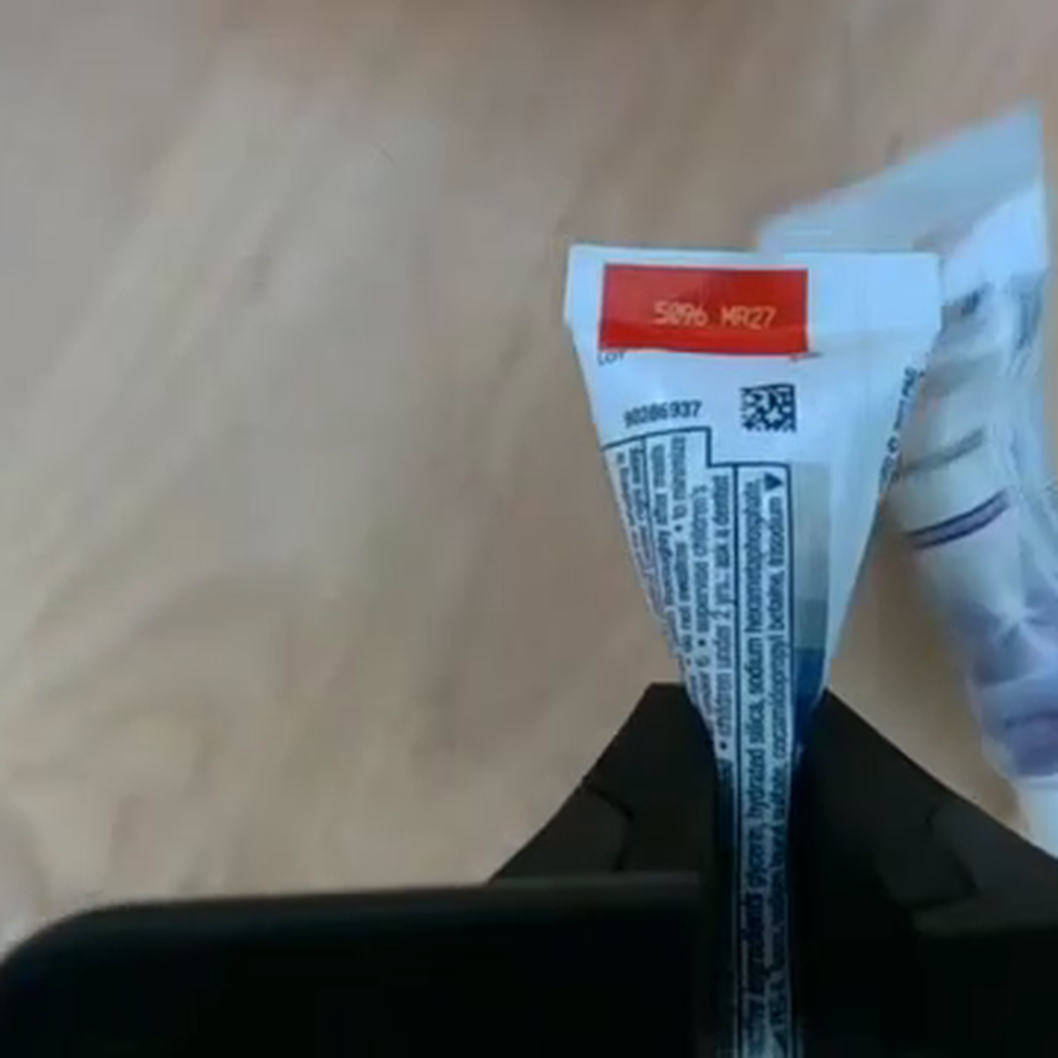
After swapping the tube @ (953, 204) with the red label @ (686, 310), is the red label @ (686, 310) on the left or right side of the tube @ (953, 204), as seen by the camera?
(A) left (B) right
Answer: (B) right
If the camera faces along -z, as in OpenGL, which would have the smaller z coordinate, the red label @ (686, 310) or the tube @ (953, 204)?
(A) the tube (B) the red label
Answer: (A) the tube
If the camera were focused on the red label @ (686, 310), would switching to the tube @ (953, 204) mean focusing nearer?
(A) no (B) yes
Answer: (A) no
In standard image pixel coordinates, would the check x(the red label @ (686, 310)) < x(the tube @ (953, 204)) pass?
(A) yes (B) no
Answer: (A) yes
